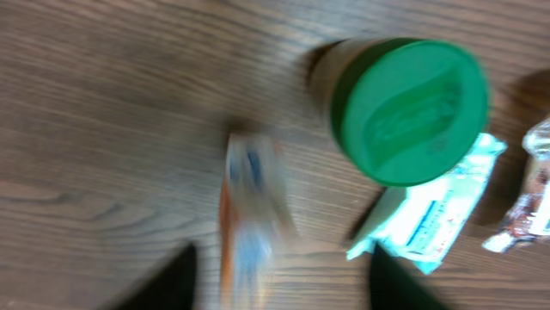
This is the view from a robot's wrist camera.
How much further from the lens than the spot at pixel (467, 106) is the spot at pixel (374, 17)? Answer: 6.1 cm behind.
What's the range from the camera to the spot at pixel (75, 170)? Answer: Approximately 20.7 cm.
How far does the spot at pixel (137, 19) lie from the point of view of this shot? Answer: Depth: 17.2 cm.
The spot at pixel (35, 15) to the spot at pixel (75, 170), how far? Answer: I get 10.4 cm.
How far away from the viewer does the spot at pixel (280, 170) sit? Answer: Around 21.7 cm.
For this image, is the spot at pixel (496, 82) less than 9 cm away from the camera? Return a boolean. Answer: False
